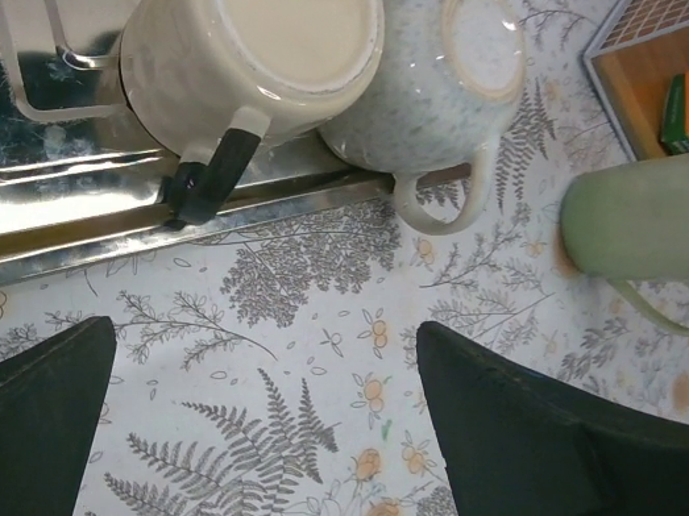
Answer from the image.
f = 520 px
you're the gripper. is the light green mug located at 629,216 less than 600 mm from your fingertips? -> yes
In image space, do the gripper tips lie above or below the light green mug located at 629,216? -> In the frame, the gripper tips are below the light green mug located at 629,216.
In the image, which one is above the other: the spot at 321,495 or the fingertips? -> In the image, the fingertips are above the spot at 321,495.
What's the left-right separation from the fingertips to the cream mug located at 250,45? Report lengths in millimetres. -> That's 5 mm left.
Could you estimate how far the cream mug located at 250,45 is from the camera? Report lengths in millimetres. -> It's 171 mm away.
